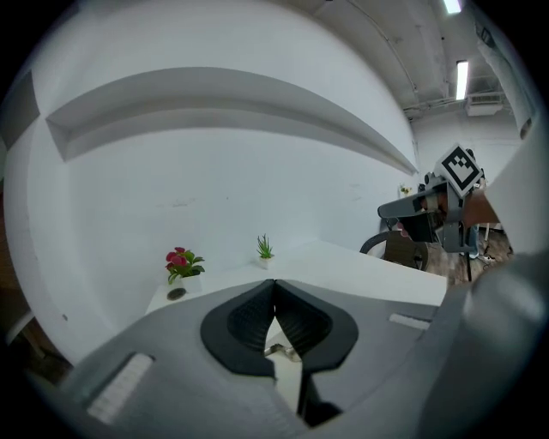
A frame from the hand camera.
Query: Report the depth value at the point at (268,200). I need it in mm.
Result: It's about 563 mm away.
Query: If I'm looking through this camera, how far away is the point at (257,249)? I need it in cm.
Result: The point at (257,249) sits about 55.9 cm away.
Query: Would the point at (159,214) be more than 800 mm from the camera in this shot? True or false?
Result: false
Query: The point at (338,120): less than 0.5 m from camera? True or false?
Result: false
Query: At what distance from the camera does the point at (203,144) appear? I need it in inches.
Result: Depth: 16.5 in.
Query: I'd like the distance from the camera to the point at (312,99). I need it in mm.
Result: The point at (312,99) sits about 483 mm away.
